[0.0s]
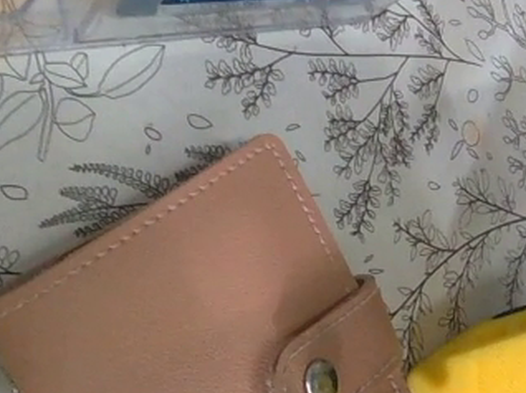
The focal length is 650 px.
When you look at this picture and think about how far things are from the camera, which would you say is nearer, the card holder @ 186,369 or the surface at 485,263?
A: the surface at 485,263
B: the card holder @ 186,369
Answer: B: the card holder @ 186,369
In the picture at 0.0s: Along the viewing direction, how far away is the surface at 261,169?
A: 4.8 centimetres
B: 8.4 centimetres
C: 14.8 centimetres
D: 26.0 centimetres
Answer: C: 14.8 centimetres
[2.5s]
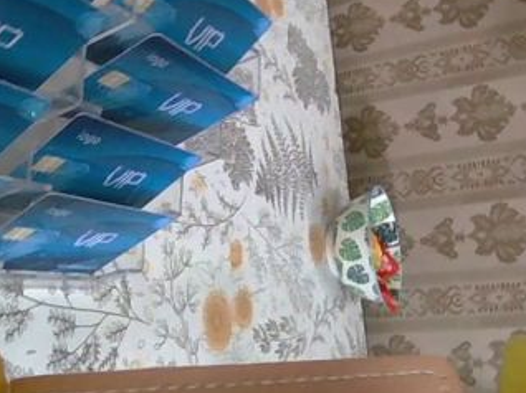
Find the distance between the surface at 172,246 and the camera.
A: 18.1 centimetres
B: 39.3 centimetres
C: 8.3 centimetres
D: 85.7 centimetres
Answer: B: 39.3 centimetres
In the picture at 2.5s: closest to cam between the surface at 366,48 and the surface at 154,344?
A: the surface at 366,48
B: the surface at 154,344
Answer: B: the surface at 154,344
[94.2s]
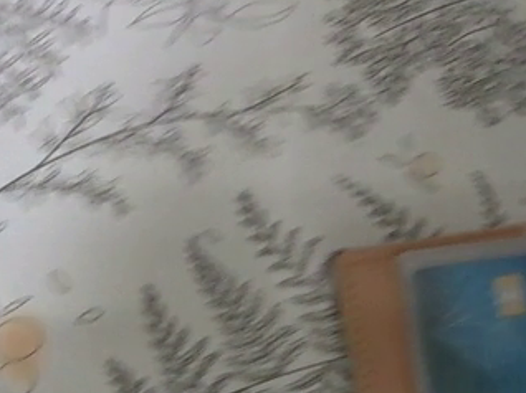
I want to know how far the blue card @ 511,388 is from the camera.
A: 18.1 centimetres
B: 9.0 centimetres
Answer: A: 18.1 centimetres
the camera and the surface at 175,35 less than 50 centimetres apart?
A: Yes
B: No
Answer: A: Yes
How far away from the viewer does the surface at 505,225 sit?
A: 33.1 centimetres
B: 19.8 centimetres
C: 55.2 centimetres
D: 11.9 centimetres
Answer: B: 19.8 centimetres
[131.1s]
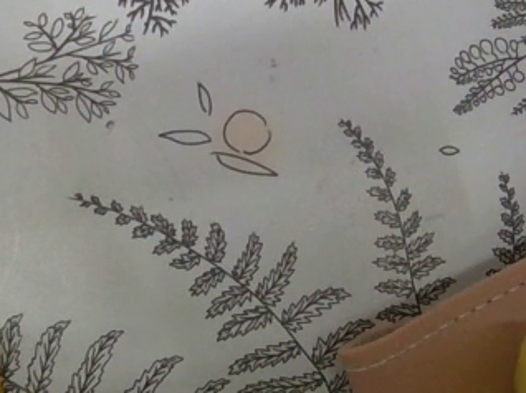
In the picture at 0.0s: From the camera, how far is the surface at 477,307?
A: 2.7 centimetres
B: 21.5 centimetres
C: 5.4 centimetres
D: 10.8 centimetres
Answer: B: 21.5 centimetres
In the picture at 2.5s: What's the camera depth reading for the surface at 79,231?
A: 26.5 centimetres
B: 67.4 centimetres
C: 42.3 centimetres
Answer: A: 26.5 centimetres
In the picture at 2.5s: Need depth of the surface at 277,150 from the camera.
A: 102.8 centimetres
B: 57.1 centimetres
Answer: B: 57.1 centimetres
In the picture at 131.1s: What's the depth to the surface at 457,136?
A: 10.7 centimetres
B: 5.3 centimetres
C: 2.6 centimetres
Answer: A: 10.7 centimetres
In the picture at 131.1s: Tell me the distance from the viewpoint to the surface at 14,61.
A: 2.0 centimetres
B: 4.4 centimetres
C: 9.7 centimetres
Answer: C: 9.7 centimetres
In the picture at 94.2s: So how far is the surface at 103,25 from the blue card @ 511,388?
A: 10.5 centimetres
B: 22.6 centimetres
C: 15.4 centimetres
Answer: C: 15.4 centimetres
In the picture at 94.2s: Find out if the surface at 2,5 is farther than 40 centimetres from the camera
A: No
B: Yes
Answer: A: No
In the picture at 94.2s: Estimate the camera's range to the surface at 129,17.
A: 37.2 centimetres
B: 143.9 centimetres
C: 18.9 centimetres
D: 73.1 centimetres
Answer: C: 18.9 centimetres
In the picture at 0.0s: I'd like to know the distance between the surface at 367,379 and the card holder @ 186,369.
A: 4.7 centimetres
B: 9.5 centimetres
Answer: A: 4.7 centimetres
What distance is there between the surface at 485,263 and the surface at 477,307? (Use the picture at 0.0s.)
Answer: 1.5 centimetres.
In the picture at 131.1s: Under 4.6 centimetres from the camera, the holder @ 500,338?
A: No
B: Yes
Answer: A: No
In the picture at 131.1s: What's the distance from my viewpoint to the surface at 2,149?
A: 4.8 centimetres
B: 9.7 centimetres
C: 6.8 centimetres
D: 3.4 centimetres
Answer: B: 9.7 centimetres
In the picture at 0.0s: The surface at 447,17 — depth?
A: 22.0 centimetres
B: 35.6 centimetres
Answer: A: 22.0 centimetres
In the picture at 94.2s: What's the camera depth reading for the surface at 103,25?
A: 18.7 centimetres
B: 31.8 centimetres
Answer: A: 18.7 centimetres
